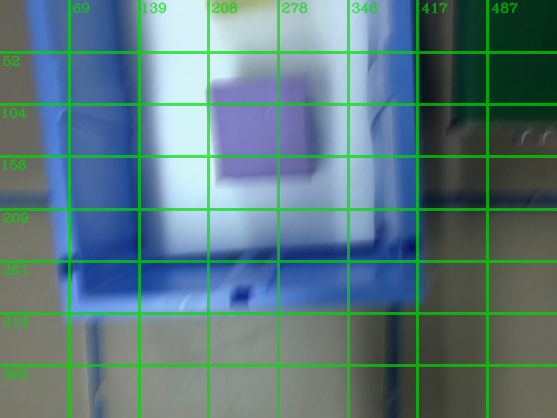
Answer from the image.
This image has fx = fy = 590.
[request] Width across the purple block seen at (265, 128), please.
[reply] 2.0in
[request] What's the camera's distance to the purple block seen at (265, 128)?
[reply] 12.6in
